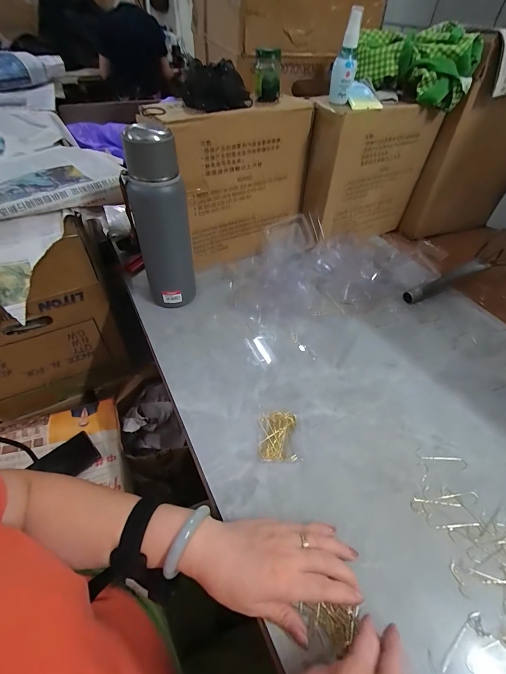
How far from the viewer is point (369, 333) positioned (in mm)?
567

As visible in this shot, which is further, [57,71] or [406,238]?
[57,71]

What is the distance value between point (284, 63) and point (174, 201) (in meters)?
0.47

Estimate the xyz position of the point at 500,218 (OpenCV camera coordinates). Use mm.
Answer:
(671, -321, 864)

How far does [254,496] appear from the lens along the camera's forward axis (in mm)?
368

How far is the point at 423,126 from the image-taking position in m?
0.64

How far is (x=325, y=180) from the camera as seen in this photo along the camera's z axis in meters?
0.62

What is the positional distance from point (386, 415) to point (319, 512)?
16.9cm

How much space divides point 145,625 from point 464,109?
0.98 meters

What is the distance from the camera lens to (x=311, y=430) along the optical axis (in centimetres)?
43.3

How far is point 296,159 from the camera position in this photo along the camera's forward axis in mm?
625

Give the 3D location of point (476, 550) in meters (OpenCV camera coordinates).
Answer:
(0.241, 0.230, 0.344)

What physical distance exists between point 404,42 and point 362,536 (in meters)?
0.80

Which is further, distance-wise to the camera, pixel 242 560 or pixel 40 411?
pixel 40 411

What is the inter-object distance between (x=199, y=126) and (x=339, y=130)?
24.1 centimetres

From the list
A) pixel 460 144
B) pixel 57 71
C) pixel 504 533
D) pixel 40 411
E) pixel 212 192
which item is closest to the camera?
pixel 504 533

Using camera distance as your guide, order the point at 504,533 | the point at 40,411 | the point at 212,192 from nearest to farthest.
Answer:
1. the point at 504,533
2. the point at 212,192
3. the point at 40,411

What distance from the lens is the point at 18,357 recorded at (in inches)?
26.59

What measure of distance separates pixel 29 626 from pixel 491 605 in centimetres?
39.9

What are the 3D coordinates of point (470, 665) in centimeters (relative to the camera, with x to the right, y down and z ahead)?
(19.2, 29.1, 28.2)

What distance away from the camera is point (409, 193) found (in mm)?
754

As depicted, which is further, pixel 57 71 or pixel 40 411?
pixel 57 71

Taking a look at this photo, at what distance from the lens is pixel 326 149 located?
1.941ft
